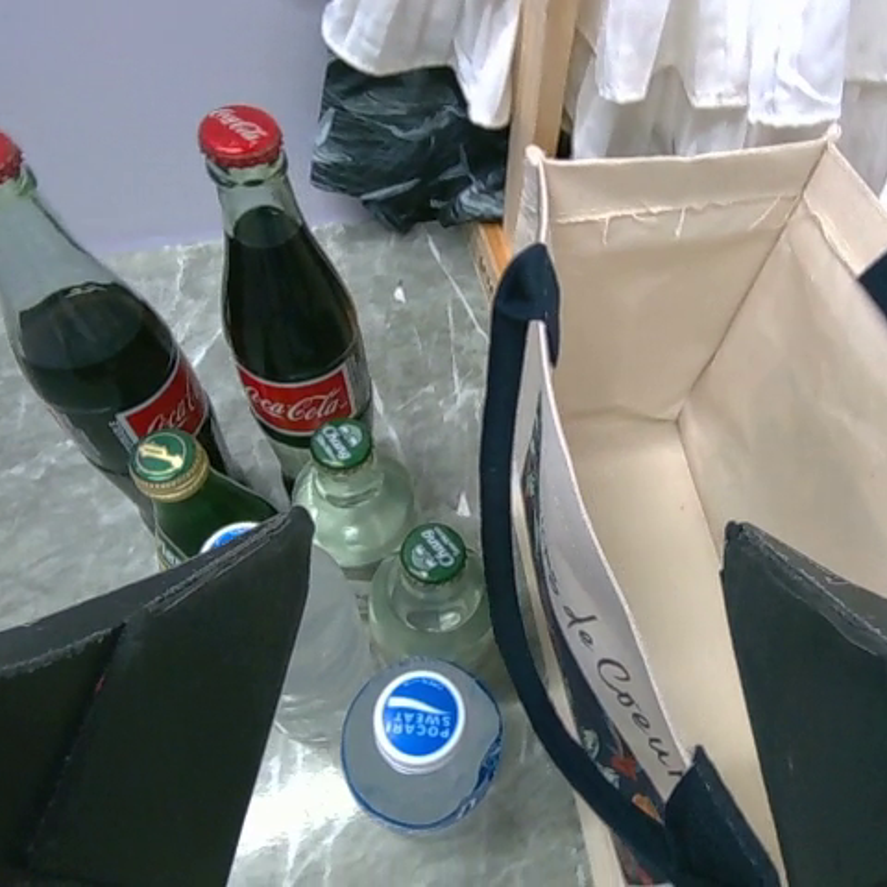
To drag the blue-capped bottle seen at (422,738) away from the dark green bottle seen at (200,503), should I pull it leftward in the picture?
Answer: no
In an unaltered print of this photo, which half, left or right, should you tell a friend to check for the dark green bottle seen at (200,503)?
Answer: left
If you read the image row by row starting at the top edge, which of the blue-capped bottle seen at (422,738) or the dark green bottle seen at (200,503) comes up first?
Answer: the dark green bottle
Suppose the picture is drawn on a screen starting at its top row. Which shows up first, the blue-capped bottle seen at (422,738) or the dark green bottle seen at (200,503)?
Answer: the dark green bottle
